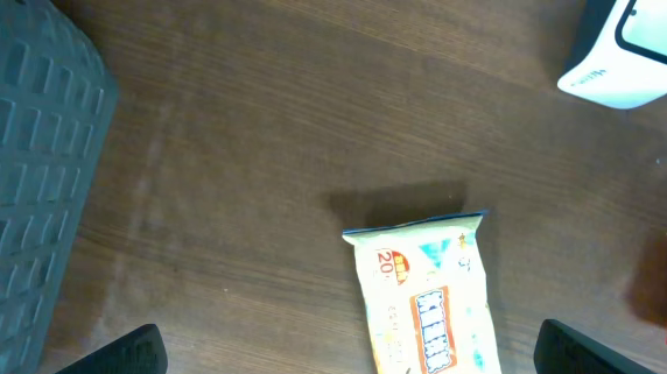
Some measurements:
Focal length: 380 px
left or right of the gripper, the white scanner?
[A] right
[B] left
A
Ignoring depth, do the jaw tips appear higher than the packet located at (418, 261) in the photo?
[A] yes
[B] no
B
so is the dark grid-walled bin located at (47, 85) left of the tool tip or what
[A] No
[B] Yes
B
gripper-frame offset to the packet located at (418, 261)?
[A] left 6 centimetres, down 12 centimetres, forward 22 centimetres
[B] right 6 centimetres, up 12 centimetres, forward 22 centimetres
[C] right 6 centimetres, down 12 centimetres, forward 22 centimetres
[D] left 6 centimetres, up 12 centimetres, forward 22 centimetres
C
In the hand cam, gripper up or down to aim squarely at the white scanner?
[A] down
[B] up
B
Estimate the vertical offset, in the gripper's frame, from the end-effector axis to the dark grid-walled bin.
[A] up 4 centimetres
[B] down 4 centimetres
A
